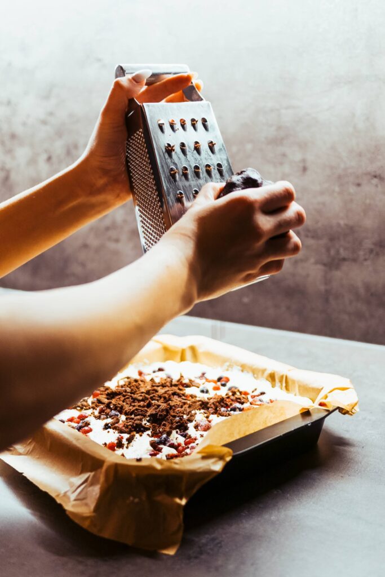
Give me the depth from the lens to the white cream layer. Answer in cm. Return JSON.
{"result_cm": 109.0}

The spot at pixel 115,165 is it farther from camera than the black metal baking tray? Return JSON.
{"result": true}

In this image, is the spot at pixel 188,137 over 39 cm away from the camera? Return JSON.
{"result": true}

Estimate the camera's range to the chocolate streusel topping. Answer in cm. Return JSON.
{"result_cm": 96.0}

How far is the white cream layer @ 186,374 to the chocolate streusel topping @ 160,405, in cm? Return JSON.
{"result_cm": 13.5}

